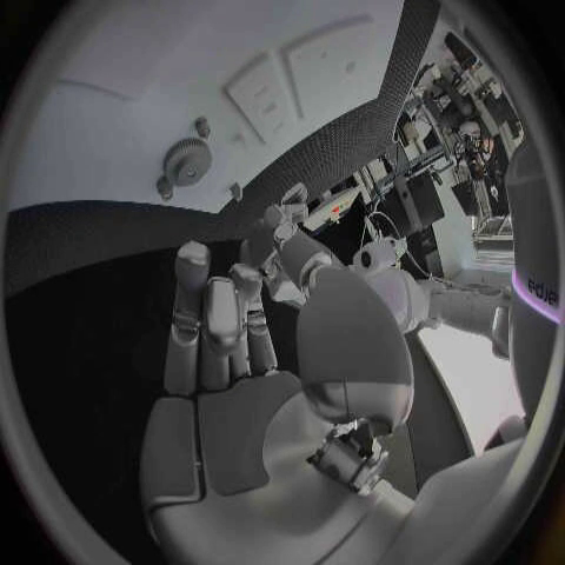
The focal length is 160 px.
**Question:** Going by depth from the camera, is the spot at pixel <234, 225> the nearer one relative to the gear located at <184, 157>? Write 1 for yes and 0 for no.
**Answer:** 0

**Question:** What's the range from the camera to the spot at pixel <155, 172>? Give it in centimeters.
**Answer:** 13.8 cm

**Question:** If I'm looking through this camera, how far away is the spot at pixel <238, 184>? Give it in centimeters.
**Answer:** 26.4 cm

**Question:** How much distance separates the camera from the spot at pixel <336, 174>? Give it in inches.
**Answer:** 18.4 in

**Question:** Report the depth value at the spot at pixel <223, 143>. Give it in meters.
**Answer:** 0.167 m

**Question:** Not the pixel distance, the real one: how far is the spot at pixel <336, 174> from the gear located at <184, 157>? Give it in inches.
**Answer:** 19.0 in

